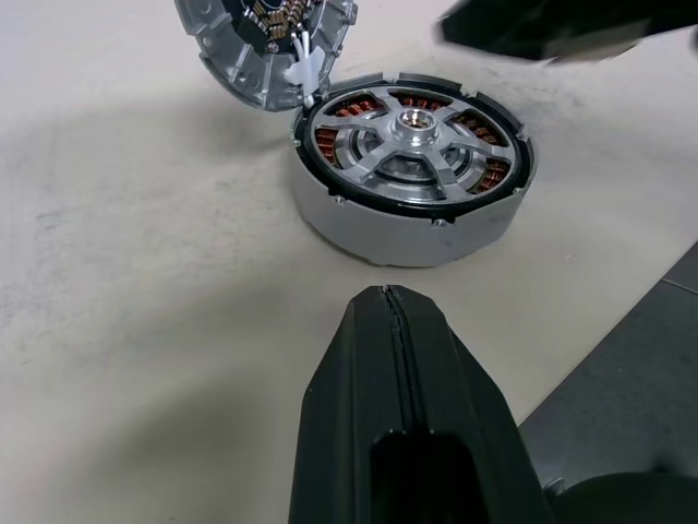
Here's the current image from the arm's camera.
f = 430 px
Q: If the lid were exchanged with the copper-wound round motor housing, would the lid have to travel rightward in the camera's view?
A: yes
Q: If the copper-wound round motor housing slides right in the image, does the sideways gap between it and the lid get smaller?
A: no
